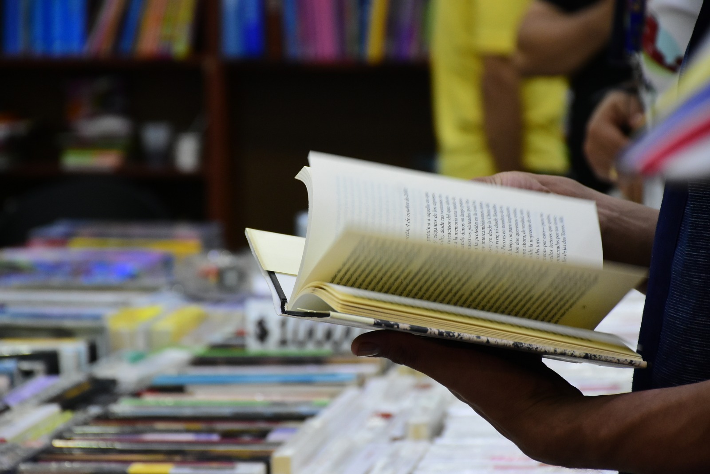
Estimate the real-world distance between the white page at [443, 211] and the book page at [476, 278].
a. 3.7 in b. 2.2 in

b. 2.2 in

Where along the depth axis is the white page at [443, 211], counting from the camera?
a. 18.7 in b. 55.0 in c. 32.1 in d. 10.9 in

c. 32.1 in

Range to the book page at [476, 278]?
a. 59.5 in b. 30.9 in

b. 30.9 in

